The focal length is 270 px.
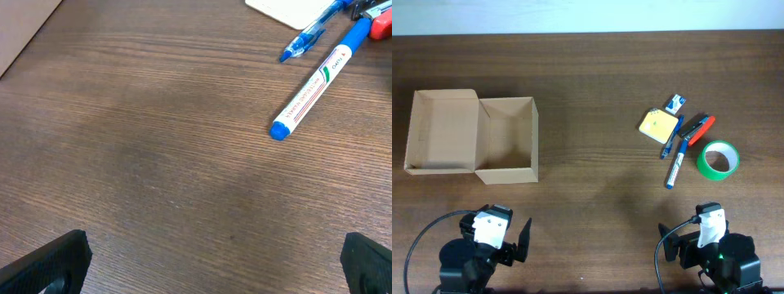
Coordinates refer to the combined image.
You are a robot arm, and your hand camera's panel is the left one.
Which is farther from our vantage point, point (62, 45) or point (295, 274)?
point (62, 45)

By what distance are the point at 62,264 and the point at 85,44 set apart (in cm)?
30.6

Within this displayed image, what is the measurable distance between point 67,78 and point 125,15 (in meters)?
0.110

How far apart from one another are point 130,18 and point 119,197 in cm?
23.3

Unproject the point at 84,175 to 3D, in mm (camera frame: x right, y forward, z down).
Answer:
(-95, 234, 24)

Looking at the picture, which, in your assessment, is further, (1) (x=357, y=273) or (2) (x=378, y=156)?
(2) (x=378, y=156)

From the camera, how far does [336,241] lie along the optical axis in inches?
6.20

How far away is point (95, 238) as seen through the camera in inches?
7.99

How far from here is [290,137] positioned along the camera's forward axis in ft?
0.656

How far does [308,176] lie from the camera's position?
0.182 meters

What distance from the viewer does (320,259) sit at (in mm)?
155

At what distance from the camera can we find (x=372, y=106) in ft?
0.636

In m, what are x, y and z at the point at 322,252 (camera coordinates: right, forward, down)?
(0.078, 0.157, 0.065)

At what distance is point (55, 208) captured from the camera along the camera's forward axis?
0.740 feet

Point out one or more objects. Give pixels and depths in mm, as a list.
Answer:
- marker (315, 91): 198 mm

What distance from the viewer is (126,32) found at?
1.048 ft

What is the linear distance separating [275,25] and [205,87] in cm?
10.0

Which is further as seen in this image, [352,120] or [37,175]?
[37,175]
